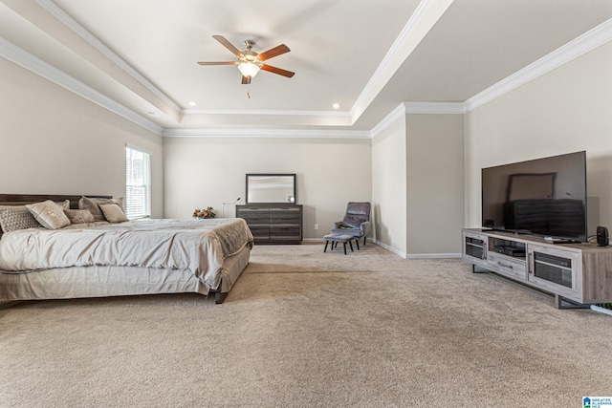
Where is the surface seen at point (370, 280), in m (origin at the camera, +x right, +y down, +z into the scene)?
(0.79, 0.93, 3.44)

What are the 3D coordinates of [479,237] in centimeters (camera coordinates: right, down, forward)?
(222, 43, 361)

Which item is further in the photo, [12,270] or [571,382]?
[12,270]

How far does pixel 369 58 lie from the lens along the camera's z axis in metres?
3.82

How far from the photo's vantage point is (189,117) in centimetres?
608

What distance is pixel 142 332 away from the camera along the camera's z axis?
2119 millimetres

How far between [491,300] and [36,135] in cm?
535

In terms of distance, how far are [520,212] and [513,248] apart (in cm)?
43

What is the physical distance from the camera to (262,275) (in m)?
3.73

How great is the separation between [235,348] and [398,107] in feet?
15.0

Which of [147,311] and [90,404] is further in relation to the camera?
[147,311]

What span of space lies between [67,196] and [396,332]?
4310 mm

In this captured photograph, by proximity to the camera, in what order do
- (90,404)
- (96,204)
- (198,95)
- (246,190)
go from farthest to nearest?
(246,190) → (198,95) → (96,204) → (90,404)

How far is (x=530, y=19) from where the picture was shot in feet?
8.32

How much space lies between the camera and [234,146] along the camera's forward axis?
6684 millimetres

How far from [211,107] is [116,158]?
2048mm

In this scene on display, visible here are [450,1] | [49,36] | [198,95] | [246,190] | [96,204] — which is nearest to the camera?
[450,1]

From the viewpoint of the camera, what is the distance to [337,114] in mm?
6230

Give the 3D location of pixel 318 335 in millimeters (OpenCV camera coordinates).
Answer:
(93, 952, 2033)

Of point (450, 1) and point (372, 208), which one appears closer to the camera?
point (450, 1)

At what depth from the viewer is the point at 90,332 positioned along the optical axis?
2111mm

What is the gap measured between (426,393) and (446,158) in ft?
13.6

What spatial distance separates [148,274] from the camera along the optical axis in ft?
8.71
